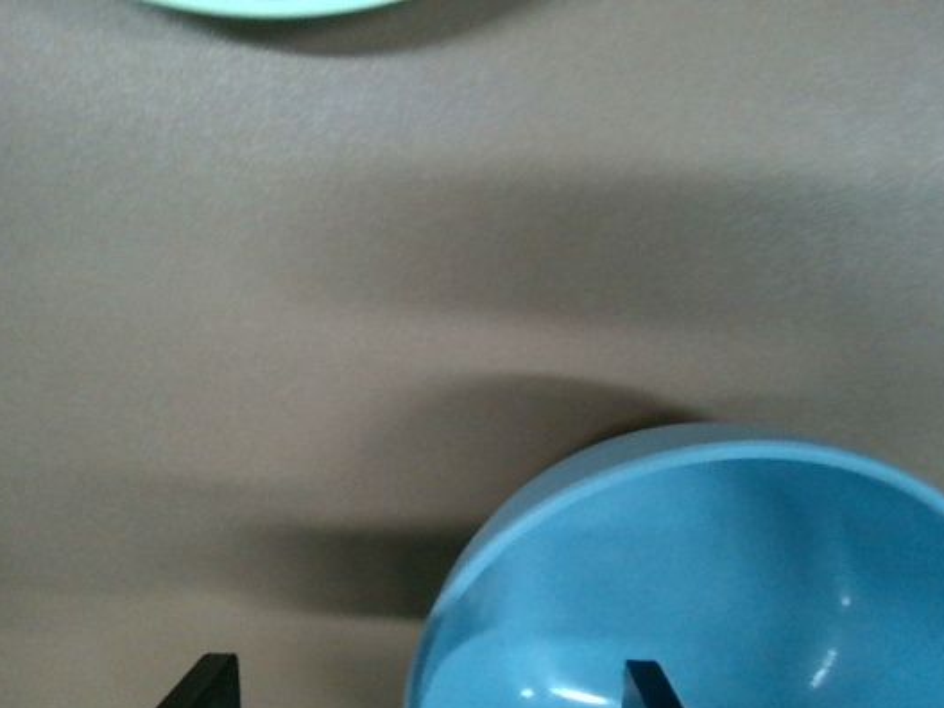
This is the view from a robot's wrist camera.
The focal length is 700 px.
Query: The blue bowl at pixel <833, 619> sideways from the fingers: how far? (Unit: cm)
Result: 11 cm to the right
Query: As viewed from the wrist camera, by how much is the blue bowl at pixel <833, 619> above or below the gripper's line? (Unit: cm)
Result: 1 cm up
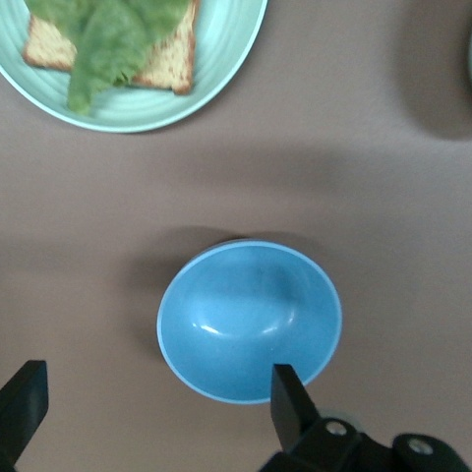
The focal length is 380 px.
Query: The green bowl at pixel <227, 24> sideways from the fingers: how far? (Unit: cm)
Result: 4 cm to the right
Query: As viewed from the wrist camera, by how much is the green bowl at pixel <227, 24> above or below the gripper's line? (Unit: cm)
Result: 20 cm up
